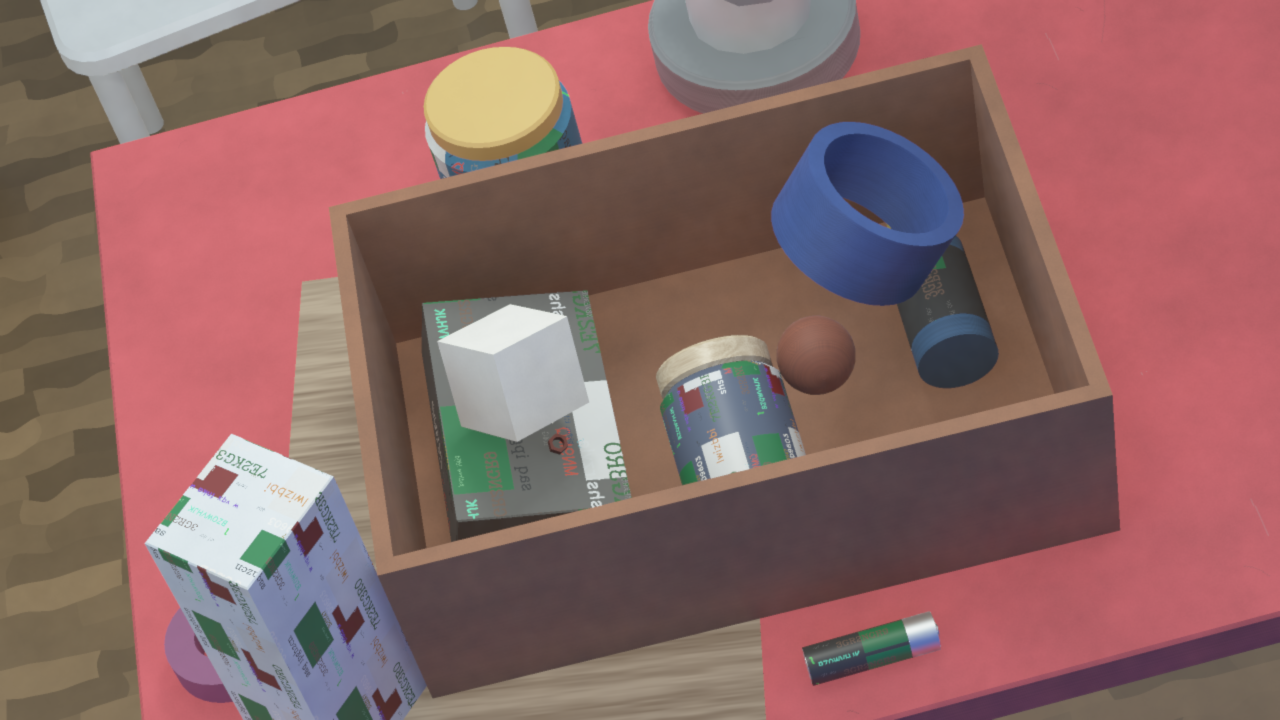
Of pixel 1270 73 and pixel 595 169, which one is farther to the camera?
pixel 1270 73

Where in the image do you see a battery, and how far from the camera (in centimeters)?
(871, 648), 137.7 centimeters

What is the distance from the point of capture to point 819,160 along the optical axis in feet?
4.711

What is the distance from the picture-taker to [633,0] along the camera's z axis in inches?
116.66

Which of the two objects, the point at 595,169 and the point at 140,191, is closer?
the point at 595,169

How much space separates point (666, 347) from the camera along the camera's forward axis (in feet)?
5.076

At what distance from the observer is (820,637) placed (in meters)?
1.410

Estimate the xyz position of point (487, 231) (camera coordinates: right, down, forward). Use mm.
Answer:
(-88, -74, 1525)

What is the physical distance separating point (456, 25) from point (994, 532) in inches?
67.00

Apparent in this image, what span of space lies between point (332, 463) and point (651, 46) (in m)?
0.343

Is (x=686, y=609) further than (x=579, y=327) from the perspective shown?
No

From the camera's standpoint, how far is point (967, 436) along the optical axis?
1332 mm

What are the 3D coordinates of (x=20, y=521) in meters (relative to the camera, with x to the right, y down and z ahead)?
(-0.619, 0.161, 2.649)

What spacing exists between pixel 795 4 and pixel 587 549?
1.441ft

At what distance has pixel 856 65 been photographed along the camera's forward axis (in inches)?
65.63

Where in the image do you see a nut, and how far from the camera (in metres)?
(559, 438), 1.450 metres

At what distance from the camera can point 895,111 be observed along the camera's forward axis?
150.8 cm

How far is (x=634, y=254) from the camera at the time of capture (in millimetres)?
1562

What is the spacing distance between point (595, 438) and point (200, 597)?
0.861 feet
